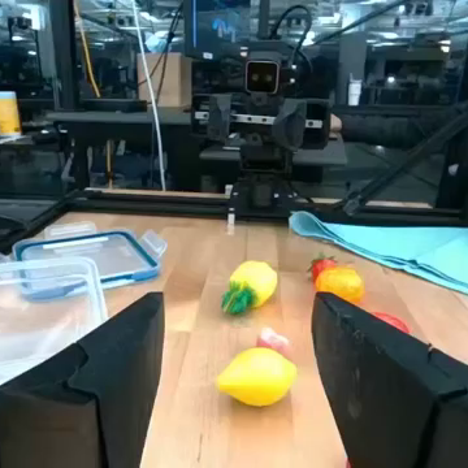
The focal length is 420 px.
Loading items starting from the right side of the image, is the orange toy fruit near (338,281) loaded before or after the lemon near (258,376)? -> before
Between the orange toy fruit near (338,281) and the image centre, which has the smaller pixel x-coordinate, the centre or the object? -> the centre
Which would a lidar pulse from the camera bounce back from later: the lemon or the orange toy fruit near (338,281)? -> the orange toy fruit
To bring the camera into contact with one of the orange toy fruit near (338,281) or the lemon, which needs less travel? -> the lemon
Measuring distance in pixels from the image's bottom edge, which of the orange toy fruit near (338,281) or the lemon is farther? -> the orange toy fruit
